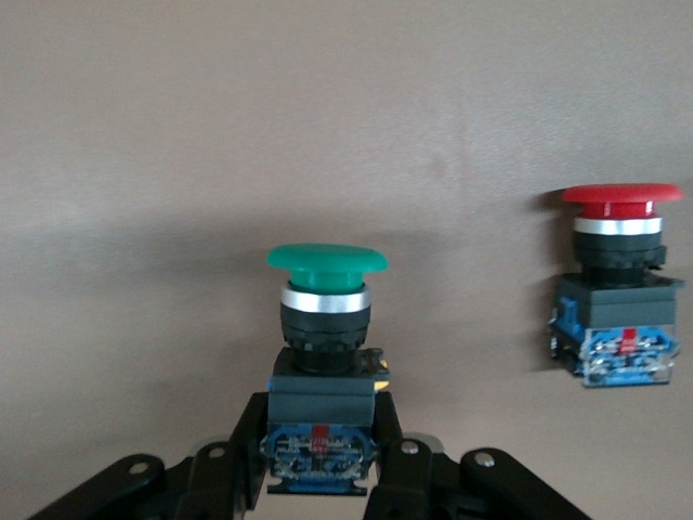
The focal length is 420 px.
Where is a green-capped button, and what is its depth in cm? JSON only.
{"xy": [323, 268], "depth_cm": 12.3}
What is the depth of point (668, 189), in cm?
14.8
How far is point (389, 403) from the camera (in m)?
0.148
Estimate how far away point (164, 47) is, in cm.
16.8
